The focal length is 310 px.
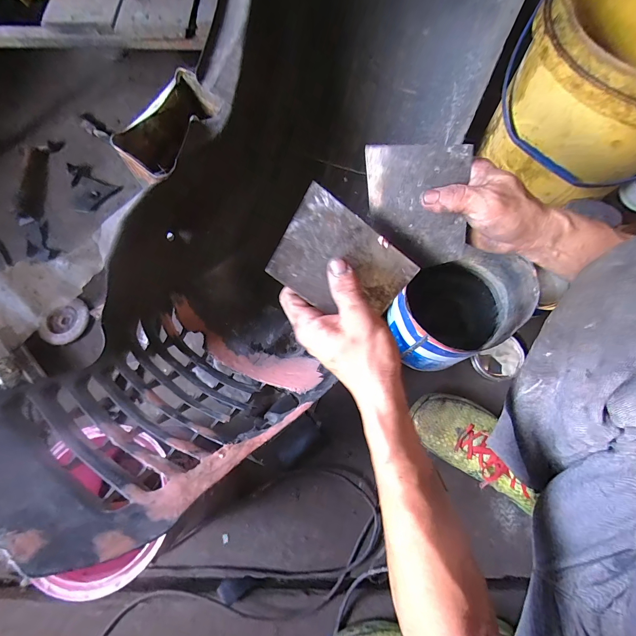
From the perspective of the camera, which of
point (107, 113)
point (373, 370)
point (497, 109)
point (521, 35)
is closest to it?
point (373, 370)

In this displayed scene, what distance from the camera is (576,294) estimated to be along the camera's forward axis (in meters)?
0.224

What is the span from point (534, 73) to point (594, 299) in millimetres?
415

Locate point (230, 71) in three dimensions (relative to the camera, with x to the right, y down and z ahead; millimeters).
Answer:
(-112, -314, 403)

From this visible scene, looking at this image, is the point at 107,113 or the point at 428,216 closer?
the point at 428,216

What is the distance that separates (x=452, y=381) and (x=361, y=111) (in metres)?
0.532

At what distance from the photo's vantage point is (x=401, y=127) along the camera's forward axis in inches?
24.14

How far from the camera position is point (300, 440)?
0.525 m

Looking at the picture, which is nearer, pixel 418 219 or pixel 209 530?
pixel 418 219

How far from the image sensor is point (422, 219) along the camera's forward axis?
29.7 centimetres

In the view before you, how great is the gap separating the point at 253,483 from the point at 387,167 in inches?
19.23

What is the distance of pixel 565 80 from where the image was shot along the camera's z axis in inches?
15.31

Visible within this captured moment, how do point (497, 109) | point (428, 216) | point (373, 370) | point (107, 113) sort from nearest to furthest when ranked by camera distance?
point (373, 370), point (428, 216), point (497, 109), point (107, 113)

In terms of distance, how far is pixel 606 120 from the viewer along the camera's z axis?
0.394m

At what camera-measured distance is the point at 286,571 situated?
472mm

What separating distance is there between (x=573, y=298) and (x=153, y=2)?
2.147 ft

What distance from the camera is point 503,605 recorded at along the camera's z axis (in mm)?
462

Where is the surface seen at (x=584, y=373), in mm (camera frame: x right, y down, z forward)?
(197, 41, 230)

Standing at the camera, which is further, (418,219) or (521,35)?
(521,35)

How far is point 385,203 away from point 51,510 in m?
0.367

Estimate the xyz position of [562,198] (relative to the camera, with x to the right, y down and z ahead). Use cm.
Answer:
(40.5, -19.8, 51.9)

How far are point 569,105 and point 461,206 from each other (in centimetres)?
30.2

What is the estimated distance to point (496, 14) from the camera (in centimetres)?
46.9
